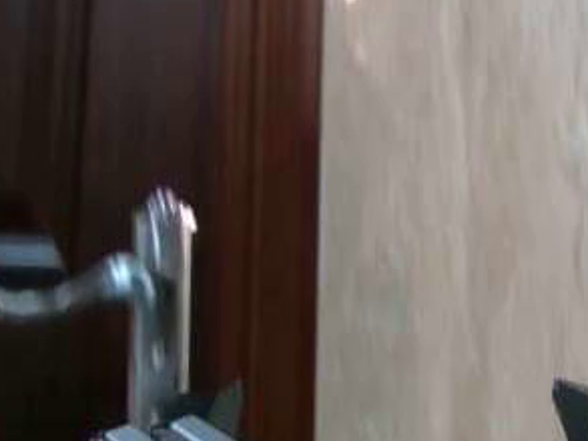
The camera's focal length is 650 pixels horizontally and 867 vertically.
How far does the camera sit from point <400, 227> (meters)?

0.339 m

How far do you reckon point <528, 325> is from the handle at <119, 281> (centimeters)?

25.5 cm

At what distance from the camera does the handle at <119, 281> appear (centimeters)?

43.3 cm

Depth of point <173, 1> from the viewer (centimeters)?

46.2 cm

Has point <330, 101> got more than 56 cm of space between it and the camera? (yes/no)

No

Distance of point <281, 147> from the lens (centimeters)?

32.9 cm

